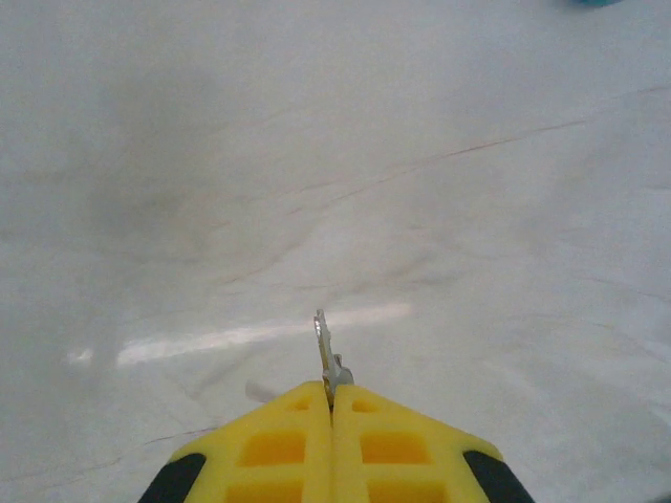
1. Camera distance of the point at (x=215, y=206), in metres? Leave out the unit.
0.133
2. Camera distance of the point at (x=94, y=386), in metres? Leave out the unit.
0.137
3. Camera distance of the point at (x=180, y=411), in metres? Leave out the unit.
0.150
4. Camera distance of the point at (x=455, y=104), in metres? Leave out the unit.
0.151
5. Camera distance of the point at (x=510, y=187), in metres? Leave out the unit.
0.171
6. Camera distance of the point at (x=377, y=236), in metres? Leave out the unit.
0.157
